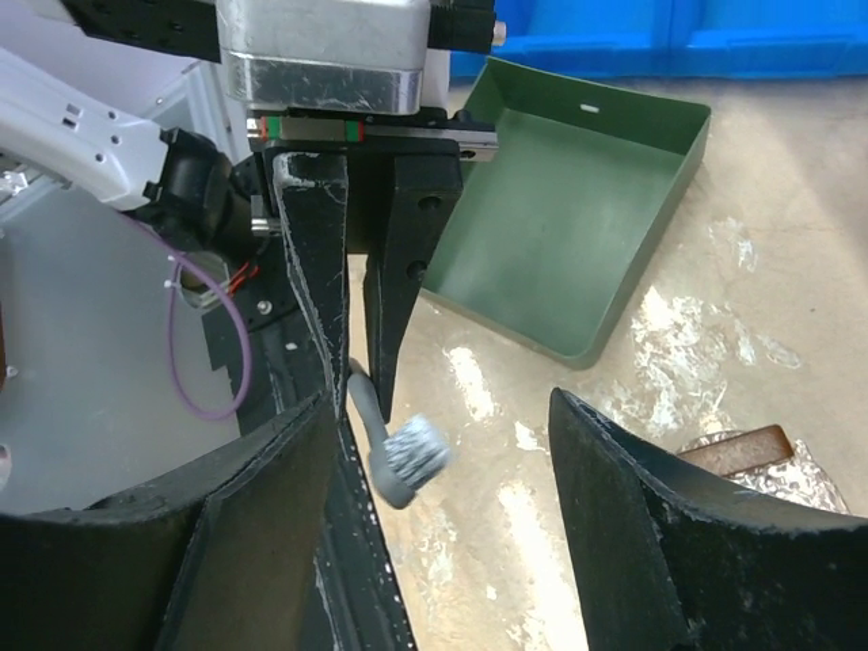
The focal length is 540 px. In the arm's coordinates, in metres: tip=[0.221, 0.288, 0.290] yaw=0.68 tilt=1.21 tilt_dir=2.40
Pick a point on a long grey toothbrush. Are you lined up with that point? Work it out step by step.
Long grey toothbrush: at (404, 460)
Where the gripper would land if it went straight down: (576, 462)
Error right in the image ~ 0.006 m (measured parallel to the ground, though from here the point appears left of the landing spot)
Error up in the image ~ -0.020 m
Image right, in the arm's axes = (cos(yaw), sin(yaw)) = (cos(0.68), sin(0.68)) = (0.778, 0.629)
Image up, in the arm's axes = (-sin(yaw), cos(yaw)) = (-0.629, 0.778)
Move = error right * image right + error up * image up = 0.006 * (0.778, 0.629) + (-0.020) * (-0.629, 0.778) = (0.017, -0.012) m
Target = tip + move = (0.221, 0.288) + (0.017, -0.012) = (0.238, 0.276) m
Length of the move = sqrt(0.017**2 + (-0.012)**2) = 0.021 m
Lined up (within 0.02 m)? 0.021 >= 0.02, so no
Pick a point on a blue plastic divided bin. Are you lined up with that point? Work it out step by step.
Blue plastic divided bin: at (567, 37)
Where the gripper would land if it went straight down: (576, 462)
Error right in the image ~ 0.027 m
Error up in the image ~ 0.326 m
Image right, in the arm's axes = (cos(yaw), sin(yaw)) = (cos(0.68), sin(0.68)) = (0.778, 0.629)
Image up, in the arm's axes = (-sin(yaw), cos(yaw)) = (-0.629, 0.778)
Move = error right * image right + error up * image up = 0.027 * (0.778, 0.629) + 0.326 * (-0.629, 0.778) = (-0.184, 0.271) m
Target = tip + move = (0.221, 0.288) + (-0.184, 0.271) = (0.037, 0.559) m
Length of the move = sqrt((-0.184)**2 + 0.271**2) = 0.328 m
Lined up (within 0.02 m)? 0.328 >= 0.02, so no
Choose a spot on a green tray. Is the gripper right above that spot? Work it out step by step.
Green tray: at (559, 223)
Where the gripper would land if it went straight down: (576, 462)
Error right in the image ~ 0.001 m
Error up in the image ~ 0.194 m
Image right, in the arm's axes = (cos(yaw), sin(yaw)) = (cos(0.68), sin(0.68)) = (0.778, 0.629)
Image up, in the arm's axes = (-sin(yaw), cos(yaw)) = (-0.629, 0.778)
Move = error right * image right + error up * image up = 0.001 * (0.778, 0.629) + 0.194 * (-0.629, 0.778) = (-0.121, 0.152) m
Target = tip + move = (0.221, 0.288) + (-0.121, 0.152) = (0.100, 0.440) m
Length of the move = sqrt((-0.121)**2 + 0.152**2) = 0.194 m
Lined up (within 0.02 m)? 0.194 >= 0.02, so no
